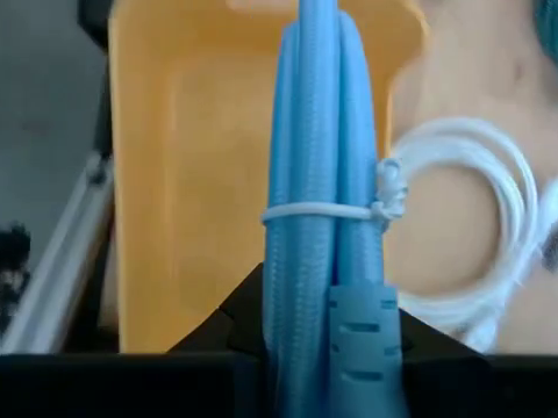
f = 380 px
lens-to-spot at (148, 48) distance - 16.8 centimeters.
more distant: the yellow tray seen at (190, 174) or the spot at (262, 21) - The yellow tray seen at (190, 174).
3D distance between the yellow tray seen at (190, 174) and the spot at (360, 112) - 16.2 centimeters.
line length the spot at (437, 135) to the spot at (201, 328) - 24.7 centimeters.
distance camera to the spot at (333, 293) - 6.6 centimeters.
estimated depth of the spot at (437, 135) - 26.8 centimeters.
